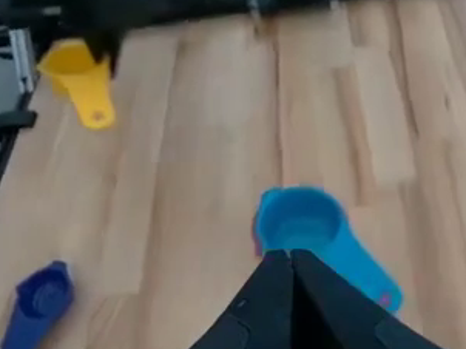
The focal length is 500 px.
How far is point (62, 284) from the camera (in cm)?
48.0
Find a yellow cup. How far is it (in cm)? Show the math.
Pixel: (77, 76)
Endpoints: (67, 97), (109, 63)
Size in the image = √((109 − 67)² + (97 − 63)²) = 54 px
Real size ≈ 5.6 cm
Depth = focal length × real size ÷ size in the image = 500 × 5.6 ÷ 54 = 51.9 cm
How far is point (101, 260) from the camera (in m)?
0.506
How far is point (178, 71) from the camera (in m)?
0.655
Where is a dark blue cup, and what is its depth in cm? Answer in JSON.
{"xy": [34, 308], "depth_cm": 47.1}
